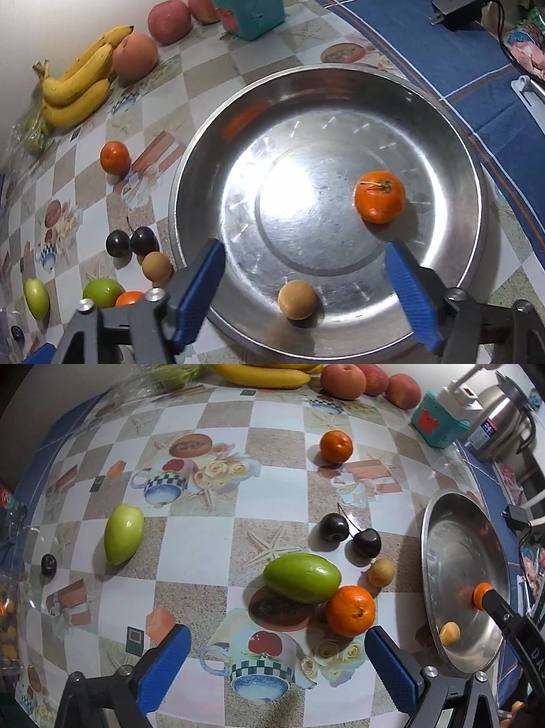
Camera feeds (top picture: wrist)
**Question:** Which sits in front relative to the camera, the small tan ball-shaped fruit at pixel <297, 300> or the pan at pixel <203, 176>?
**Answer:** The small tan ball-shaped fruit

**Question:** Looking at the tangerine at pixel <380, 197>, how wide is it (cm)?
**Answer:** ~4 centimetres

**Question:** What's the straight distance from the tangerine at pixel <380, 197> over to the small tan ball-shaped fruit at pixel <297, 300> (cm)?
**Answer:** ~9 centimetres

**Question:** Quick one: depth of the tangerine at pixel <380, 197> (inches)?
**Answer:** ~6 inches

